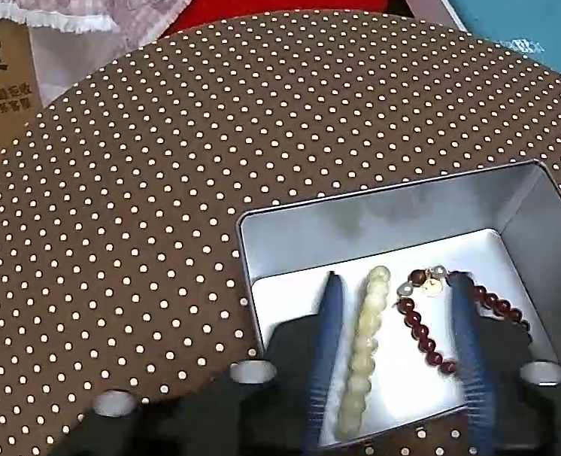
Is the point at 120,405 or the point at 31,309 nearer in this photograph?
the point at 120,405

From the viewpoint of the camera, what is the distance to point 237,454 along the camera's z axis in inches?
2.54

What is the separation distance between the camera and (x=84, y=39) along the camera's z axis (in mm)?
745

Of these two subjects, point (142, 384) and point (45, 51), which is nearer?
point (142, 384)

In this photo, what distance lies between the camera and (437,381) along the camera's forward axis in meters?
0.206

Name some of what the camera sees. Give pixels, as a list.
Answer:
- dark red bead bracelet (426, 340)
- pale bead bracelet (362, 355)

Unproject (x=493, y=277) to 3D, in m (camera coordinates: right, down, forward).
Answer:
(0.114, 0.029, 0.230)

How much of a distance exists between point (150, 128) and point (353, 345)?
187mm

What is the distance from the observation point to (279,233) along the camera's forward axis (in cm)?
19.7

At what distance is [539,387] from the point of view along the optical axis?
0.067 metres

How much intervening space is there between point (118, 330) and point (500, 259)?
209 millimetres

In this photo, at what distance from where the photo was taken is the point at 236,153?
0.922ft

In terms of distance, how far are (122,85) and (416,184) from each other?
23.2cm

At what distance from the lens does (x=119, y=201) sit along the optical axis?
0.871ft

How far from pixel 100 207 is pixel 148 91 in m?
0.096

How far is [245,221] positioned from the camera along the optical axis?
182mm

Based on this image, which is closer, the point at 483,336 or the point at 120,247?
the point at 483,336

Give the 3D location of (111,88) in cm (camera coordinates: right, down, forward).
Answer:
(-12.9, -9.6, 31.4)
